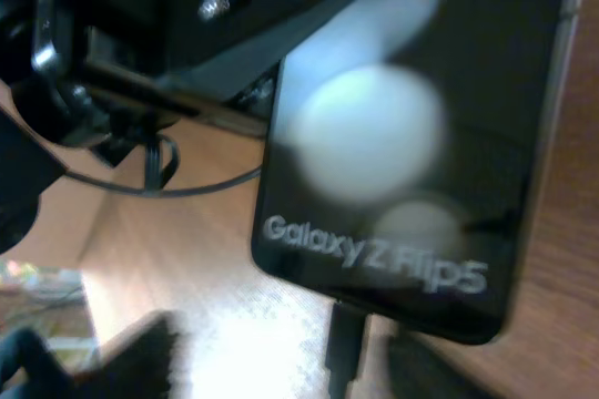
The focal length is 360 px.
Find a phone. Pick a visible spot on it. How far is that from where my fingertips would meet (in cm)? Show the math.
Where the fingertips would meet: pixel (283, 330), depth ≈ 9.5 cm
Phone: pixel (414, 121), depth ≈ 8.4 cm
Forward = object depth − fingertip depth = 8.4 − 9.5 = -1.1 cm
Right of the fingertips ≈ 3.1 cm
Down from the fingertips ≈ -5.3 cm
Total distance = √(forward² + right² + down²) = √((-1.1)² + 3.1² + (-5.3)²) = 6.2 cm
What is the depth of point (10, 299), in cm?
182.5
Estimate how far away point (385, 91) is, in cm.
8.8
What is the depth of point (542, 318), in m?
0.168
